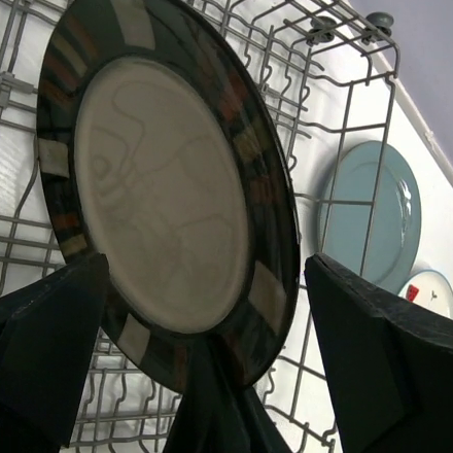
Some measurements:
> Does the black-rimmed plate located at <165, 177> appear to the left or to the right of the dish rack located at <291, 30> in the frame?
left
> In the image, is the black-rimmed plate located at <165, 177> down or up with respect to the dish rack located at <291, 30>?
down
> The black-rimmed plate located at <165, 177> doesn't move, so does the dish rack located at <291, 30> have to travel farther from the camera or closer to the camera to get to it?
closer
